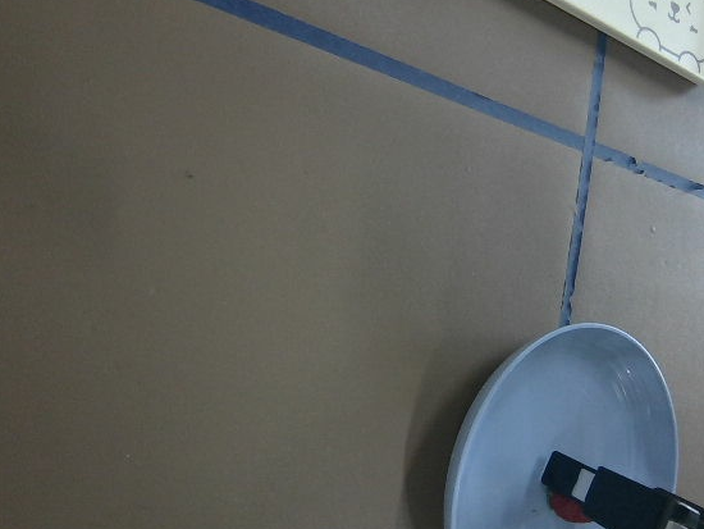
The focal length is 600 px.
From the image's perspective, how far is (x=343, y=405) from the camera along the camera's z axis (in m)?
0.31

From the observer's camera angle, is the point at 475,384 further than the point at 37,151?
Yes

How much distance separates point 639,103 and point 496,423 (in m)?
0.25

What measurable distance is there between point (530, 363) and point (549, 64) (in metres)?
0.19

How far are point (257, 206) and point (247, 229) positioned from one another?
12 mm

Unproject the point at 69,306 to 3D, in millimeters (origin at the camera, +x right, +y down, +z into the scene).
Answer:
(-115, 17, 245)

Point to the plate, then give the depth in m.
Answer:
(589, 388), 0.392 m

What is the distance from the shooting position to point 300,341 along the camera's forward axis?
296mm

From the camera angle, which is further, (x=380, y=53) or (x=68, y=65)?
(x=380, y=53)

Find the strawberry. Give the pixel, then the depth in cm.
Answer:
(570, 511), 37.4 cm

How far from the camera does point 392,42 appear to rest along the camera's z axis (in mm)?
316

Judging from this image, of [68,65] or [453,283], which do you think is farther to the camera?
[453,283]

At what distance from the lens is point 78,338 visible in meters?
0.25

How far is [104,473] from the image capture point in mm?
253

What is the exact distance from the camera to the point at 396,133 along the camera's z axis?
31.9 cm

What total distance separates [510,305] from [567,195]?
0.09 meters

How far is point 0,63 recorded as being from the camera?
22.9cm

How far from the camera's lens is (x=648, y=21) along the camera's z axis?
1.358 feet

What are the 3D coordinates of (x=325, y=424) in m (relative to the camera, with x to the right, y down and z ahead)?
(-0.013, 0.081, 0.304)
